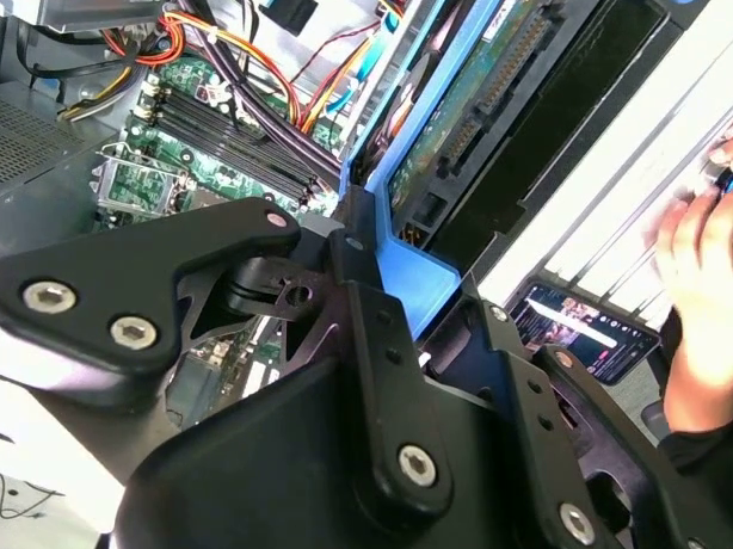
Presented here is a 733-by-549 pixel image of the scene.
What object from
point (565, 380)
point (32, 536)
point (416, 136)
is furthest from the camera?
point (32, 536)

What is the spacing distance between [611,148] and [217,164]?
330 millimetres

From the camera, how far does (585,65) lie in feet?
0.36

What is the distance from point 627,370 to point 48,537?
7.817ft

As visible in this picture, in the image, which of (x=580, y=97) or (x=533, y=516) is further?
(x=580, y=97)

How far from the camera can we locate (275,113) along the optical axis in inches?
12.26

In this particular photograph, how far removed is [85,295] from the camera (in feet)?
0.22

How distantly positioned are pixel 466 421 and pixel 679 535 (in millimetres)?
39

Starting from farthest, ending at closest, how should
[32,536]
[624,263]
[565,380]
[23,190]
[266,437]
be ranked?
[32,536]
[624,263]
[23,190]
[565,380]
[266,437]

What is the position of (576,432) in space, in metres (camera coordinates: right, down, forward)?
(0.048, 0.036, 0.108)

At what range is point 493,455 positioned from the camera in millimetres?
83

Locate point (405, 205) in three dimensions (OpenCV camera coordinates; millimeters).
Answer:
(11, -20, 136)

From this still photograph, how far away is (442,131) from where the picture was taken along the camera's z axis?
0.13 m

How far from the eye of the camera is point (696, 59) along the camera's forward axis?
1.172 feet

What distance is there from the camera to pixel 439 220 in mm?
135

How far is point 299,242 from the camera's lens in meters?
0.11

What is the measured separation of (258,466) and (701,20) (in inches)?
17.37

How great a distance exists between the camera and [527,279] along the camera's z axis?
459 millimetres

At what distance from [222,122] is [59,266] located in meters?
0.33

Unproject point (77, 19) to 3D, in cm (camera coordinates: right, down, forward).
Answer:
(-14.9, -13.1, 23.6)

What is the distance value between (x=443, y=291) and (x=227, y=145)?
0.993 ft

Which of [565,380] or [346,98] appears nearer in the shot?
[565,380]

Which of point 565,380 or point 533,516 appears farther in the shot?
point 565,380
